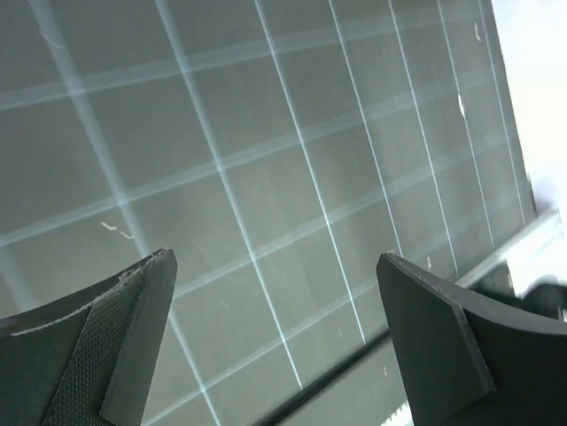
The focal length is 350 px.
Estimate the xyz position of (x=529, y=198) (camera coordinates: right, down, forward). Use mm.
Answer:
(473, -32, 664)

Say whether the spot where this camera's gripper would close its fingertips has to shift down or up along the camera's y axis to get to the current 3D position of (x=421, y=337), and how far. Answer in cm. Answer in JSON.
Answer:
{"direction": "down", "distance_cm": 1.9}

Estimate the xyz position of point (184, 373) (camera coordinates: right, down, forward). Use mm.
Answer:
(-106, 168, 367)

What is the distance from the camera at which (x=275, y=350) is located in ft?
1.363

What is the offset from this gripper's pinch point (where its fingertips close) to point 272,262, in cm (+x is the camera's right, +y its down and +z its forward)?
(-1.1, 3.8, 26.3)

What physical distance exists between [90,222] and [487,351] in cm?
33.8

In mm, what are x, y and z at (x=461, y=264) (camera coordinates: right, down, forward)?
(293, 83, 572)

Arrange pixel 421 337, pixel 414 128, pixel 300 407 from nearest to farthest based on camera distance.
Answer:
1. pixel 421 337
2. pixel 300 407
3. pixel 414 128

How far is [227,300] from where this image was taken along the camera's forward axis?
38.7 cm

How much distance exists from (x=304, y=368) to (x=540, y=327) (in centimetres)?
41.1

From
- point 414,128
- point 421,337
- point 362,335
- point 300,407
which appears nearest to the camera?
point 421,337

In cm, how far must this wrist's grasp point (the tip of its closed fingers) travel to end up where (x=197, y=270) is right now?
24.2

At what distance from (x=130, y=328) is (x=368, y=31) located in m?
0.494

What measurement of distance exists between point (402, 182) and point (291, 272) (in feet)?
0.712

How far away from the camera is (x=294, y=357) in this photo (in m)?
0.428

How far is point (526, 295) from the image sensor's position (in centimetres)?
48.9

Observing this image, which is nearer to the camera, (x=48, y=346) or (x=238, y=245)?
(x=48, y=346)

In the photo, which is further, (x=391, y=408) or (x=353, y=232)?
(x=391, y=408)

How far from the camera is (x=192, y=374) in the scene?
37.1cm

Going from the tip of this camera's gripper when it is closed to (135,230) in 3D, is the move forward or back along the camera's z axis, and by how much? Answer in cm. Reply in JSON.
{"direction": "forward", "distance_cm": 19.2}

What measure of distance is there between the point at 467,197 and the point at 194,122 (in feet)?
1.498

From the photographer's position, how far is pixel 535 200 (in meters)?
0.675

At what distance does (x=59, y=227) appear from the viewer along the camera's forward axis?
0.312 metres

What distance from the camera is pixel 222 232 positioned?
1.258 feet

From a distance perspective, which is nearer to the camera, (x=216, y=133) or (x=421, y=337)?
(x=421, y=337)

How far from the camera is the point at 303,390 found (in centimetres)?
43.5

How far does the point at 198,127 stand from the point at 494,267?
1.790 feet
